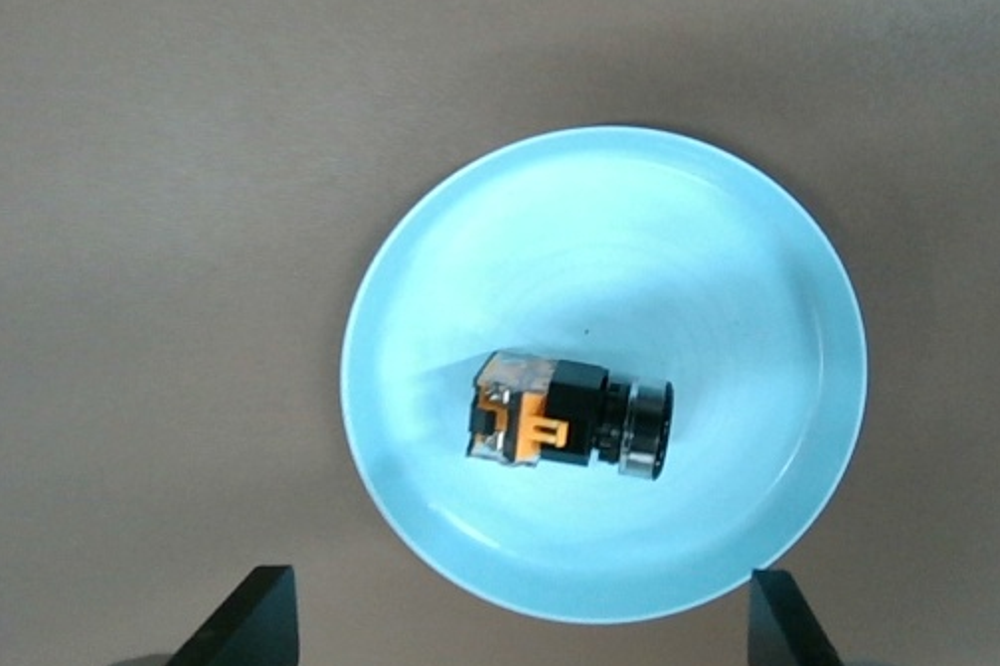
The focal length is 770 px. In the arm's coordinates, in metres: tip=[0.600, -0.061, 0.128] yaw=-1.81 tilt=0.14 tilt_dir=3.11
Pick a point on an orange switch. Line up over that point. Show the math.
Orange switch: pixel (571, 422)
Spot straight below the gripper: (530, 447)
Gap right in the image ≈ 0.014 m
Gap up in the image ≈ 0.009 m
Image right, in the arm's axes = (cos(yaw), sin(yaw)) = (cos(-1.81), sin(-1.81)) = (-0.237, -0.972)
Image up, in the arm's axes = (-sin(yaw), cos(yaw)) = (0.972, -0.237)
Move = gap right * image right + gap up * image up = 0.014 * (-0.237, -0.972) + 0.009 * (0.972, -0.237) = (0.005, -0.016) m
New position = tip + move = (0.600, -0.061) + (0.005, -0.016) = (0.605, -0.077) m
Distance to move = sqrt(0.005^2 + (-0.016)^2) = 0.017 m
Lined up before moving (within 0.02 m)? 0.017 < 0.02, so yes
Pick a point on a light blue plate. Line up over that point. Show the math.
Light blue plate: pixel (724, 273)
Spot straight below the gripper: (530, 447)
Gap right in the image ≈ 0.071 m
Gap up in the image ≈ 0.051 m
Image right, in the arm's axes = (cos(yaw), sin(yaw)) = (cos(-1.81), sin(-1.81)) = (-0.237, -0.972)
Image up, in the arm's axes = (-sin(yaw), cos(yaw)) = (0.972, -0.237)
Move = gap right * image right + gap up * image up = 0.071 * (-0.237, -0.972) + 0.051 * (0.972, -0.237) = (0.033, -0.081) m
New position = tip + move = (0.600, -0.061) + (0.033, -0.081) = (0.633, -0.142) m
Distance to move = sqrt(0.033^2 + (-0.081)^2) = 0.087 m
Lined up before moving (within 0.02 m)? 0.087 >= 0.02, so no
